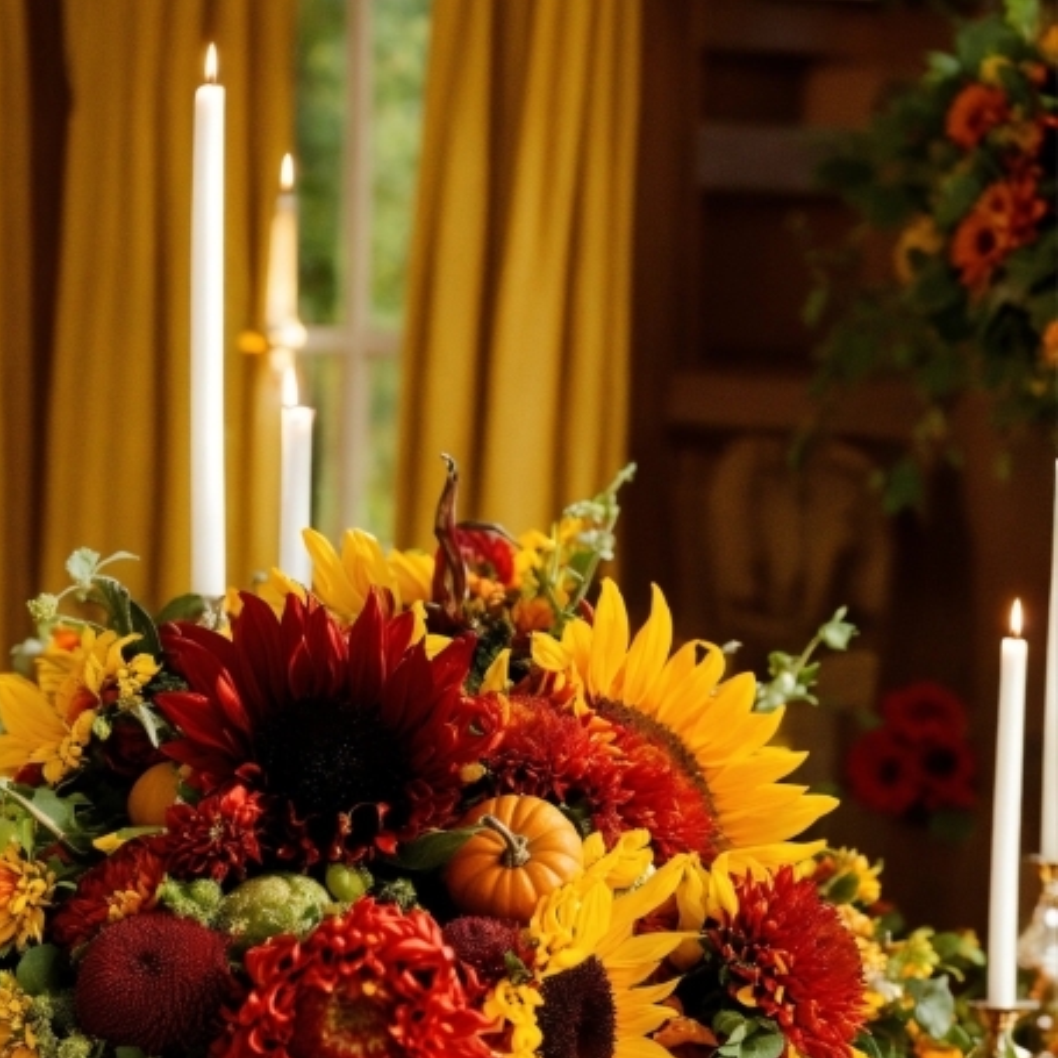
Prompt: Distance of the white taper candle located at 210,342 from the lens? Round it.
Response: 1.6 meters

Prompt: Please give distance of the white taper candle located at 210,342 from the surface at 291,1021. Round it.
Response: 0.3 meters

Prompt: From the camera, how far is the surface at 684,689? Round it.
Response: 1.7 meters

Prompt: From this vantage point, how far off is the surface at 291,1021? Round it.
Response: 1.5 meters

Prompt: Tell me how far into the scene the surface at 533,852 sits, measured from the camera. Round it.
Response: 1.6 meters

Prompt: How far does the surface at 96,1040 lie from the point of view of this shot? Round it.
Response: 1.5 meters

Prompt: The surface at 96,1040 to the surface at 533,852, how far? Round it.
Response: 0.2 meters

